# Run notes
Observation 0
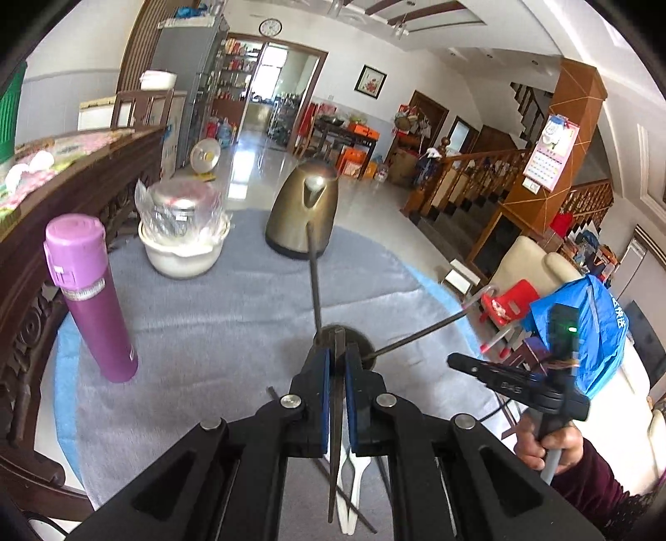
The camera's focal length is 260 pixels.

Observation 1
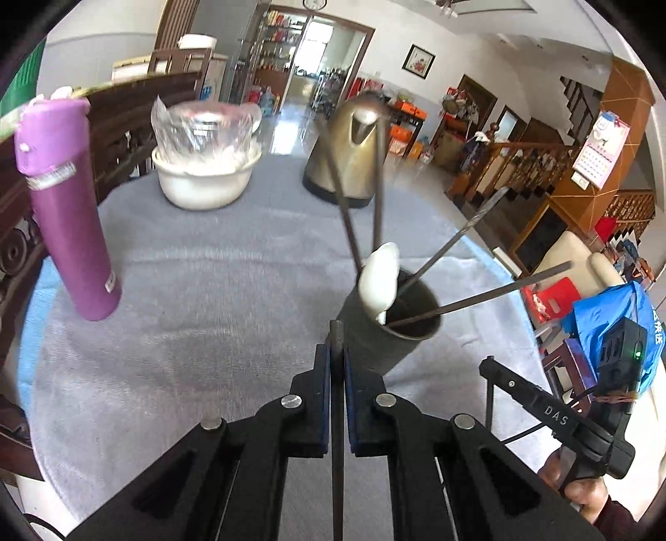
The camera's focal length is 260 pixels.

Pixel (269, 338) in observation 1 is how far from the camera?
Roughly 24.6 cm
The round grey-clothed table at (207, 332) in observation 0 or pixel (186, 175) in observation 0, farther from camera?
Pixel (186, 175) in observation 0
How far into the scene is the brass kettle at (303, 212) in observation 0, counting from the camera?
Roughly 52.1 cm
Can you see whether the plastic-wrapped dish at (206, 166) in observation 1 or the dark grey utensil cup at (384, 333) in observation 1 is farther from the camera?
The plastic-wrapped dish
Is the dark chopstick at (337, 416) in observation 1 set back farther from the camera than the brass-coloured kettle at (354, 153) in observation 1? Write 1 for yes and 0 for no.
0
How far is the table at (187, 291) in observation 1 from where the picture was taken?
Roughly 24.7 cm
